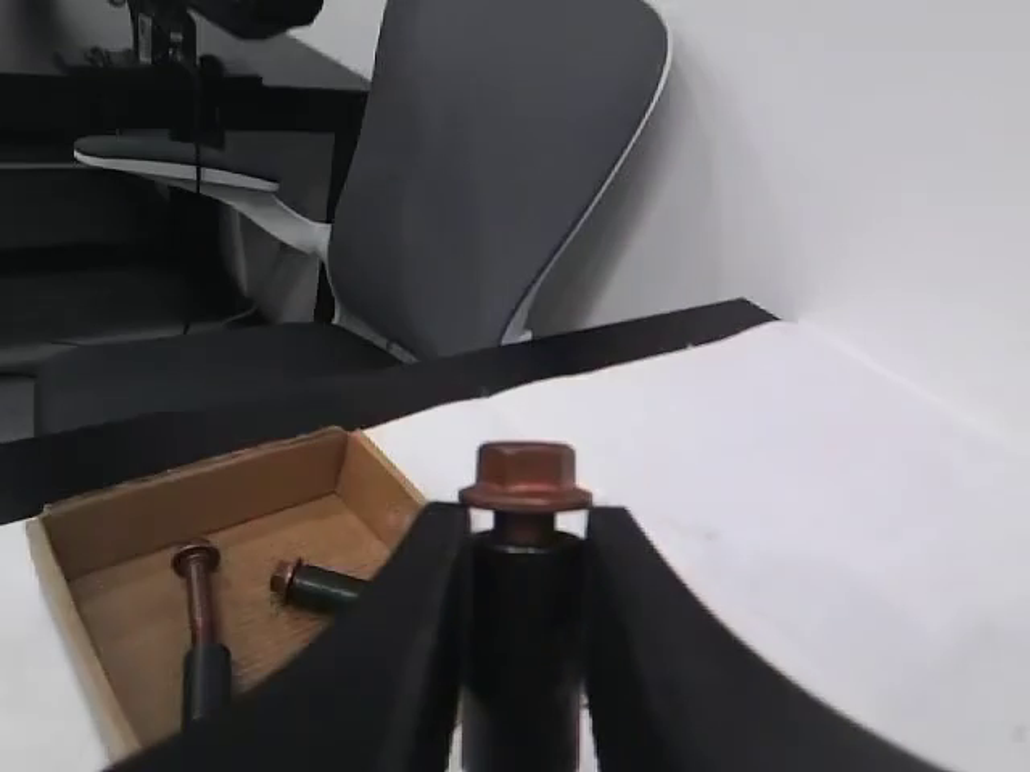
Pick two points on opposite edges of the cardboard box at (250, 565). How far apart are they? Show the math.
True span ≈ 15.4 cm
Edges: (70, 639), (420, 496)
Span in the image = √((420 - 70)² + (639 - 496)²) = 378 px
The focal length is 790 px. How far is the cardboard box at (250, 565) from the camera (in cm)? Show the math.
Depth = focal length × true span / span in the image = 790 × 15.4 / 378 = 32.2 cm
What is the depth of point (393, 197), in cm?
105.0
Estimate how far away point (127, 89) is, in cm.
106.8
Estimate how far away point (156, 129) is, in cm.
111.3
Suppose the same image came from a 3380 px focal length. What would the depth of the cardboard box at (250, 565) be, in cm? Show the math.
Depth = focal length × true span / span in the image = 3380 × 15.4 / 378 = 137.7 cm
